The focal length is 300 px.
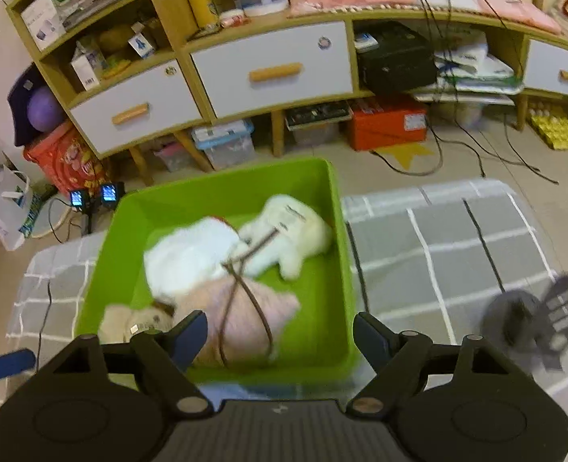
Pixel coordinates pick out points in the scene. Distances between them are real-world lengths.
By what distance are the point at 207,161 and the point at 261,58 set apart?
39.2 cm

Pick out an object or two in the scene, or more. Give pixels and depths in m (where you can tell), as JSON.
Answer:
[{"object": "wooden cabinet", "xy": [273, 73], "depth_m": 0.642}, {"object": "green bin", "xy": [337, 258]}]

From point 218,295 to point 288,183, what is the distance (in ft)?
0.537

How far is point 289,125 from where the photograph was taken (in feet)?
2.573

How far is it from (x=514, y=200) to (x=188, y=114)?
74.5 cm

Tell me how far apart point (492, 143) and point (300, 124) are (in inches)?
25.07

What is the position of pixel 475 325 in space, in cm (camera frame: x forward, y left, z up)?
(22.0, -17.3, -8.2)

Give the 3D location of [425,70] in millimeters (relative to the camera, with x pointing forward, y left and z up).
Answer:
(603, -348, 401)

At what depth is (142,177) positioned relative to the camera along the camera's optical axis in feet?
3.047

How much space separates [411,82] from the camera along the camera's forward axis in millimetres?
629

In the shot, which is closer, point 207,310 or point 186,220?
point 207,310

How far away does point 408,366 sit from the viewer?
69mm

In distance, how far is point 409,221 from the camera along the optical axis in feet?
0.977

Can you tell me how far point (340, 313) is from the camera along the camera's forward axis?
253mm

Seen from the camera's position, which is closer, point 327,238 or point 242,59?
point 327,238

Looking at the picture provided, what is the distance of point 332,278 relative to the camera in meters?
0.279

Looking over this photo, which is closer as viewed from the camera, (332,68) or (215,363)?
(215,363)

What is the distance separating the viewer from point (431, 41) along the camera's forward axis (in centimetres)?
55.6
